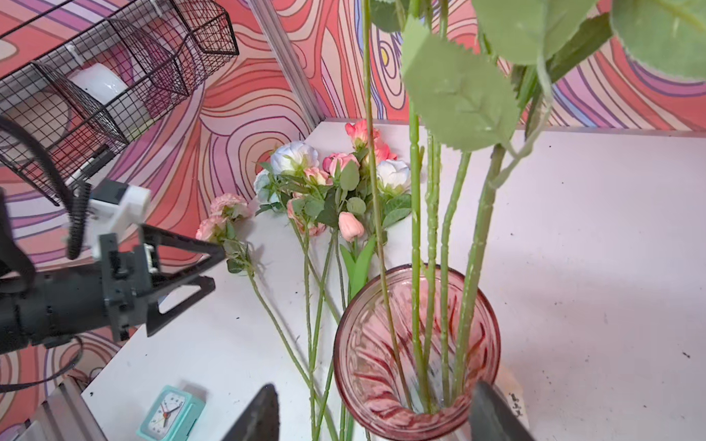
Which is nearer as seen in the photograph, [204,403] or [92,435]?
[204,403]

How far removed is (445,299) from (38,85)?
0.646 meters

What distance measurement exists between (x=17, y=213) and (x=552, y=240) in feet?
2.583

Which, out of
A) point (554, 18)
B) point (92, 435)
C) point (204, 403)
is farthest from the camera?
point (92, 435)

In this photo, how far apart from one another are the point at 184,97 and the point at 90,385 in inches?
18.78

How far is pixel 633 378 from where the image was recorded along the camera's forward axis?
32.1 centimetres

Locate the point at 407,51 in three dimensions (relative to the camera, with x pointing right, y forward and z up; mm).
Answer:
(17, 104, 49)

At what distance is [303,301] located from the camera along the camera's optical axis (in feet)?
1.776

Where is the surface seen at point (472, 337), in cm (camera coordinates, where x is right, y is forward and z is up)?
(7.1, 20.3, -6.5)

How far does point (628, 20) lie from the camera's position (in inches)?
4.17

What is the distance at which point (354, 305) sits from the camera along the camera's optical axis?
231 millimetres

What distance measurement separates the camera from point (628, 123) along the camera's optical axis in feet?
1.723

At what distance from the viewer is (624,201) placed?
436mm

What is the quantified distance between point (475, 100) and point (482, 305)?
126 mm

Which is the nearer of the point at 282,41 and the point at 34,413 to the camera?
the point at 34,413

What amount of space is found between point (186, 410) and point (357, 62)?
674mm

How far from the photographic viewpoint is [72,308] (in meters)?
0.298

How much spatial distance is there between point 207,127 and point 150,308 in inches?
19.57

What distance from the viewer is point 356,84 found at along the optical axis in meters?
0.806

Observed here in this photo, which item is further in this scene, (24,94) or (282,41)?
(282,41)

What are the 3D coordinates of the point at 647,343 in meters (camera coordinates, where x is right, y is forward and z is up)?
(0.292, 0.332, -0.114)

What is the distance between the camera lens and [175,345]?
0.589 meters

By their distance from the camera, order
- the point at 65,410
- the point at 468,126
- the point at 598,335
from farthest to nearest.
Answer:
the point at 65,410, the point at 598,335, the point at 468,126
